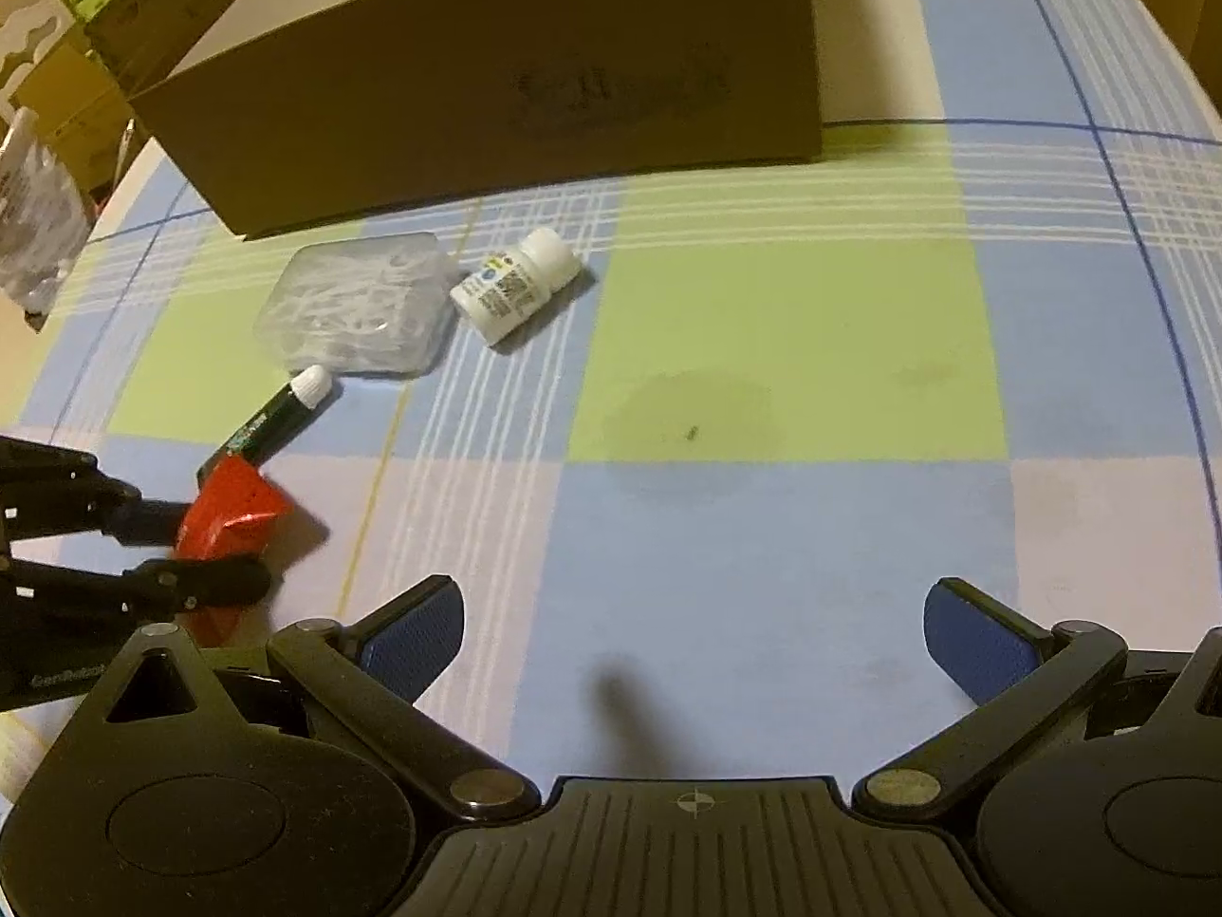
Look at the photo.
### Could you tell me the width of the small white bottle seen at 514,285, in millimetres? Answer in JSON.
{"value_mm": 28}

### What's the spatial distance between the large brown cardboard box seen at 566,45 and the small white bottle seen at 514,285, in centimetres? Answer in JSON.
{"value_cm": 10.1}

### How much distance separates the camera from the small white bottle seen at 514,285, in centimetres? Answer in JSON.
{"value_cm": 27.0}

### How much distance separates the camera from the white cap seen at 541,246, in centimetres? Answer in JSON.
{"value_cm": 27.5}

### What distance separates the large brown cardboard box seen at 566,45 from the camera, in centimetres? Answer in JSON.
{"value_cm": 25.5}

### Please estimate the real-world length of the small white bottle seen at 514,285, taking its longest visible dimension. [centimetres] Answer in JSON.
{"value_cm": 4.9}

